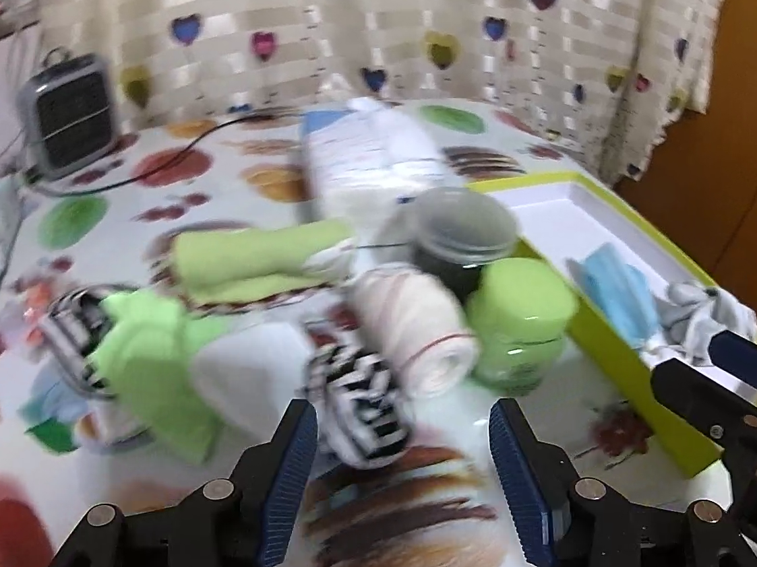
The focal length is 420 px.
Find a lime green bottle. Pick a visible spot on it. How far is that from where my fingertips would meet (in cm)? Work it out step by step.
Where the fingertips would meet: at (399, 409), depth ~ 13.1 cm
Lime green bottle: at (520, 310), depth ~ 19.5 cm
Forward = object depth - fingertip depth = 19.5 - 13.1 = 6.4 cm
Right of the fingertips ~ 5.8 cm
Down from the fingertips ~ -3.0 cm
Straight-line distance = sqrt(forward**2 + right**2 + down**2) = sqrt(6.4**2 + 5.8**2 + (-3.0)**2) = 9.1 cm
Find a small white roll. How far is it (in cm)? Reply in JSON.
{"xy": [410, 319], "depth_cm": 20.4}
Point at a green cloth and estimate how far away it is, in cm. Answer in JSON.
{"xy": [145, 355], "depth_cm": 16.6}
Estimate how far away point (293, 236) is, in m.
0.23
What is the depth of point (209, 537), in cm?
6.1
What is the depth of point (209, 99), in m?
0.50
